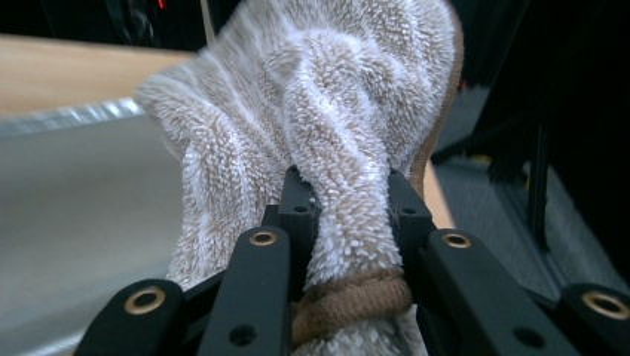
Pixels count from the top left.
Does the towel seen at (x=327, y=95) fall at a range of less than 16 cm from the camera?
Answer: yes
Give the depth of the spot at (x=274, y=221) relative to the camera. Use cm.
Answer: 8.7 cm from the camera.
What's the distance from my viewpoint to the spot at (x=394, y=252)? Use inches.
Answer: The camera is 3.1 in from the spot at (x=394, y=252).
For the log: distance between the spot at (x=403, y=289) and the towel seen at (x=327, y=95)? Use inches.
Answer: 2.7 in
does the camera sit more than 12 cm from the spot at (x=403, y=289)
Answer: no
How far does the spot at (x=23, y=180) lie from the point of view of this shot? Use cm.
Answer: It's 26.8 cm away.
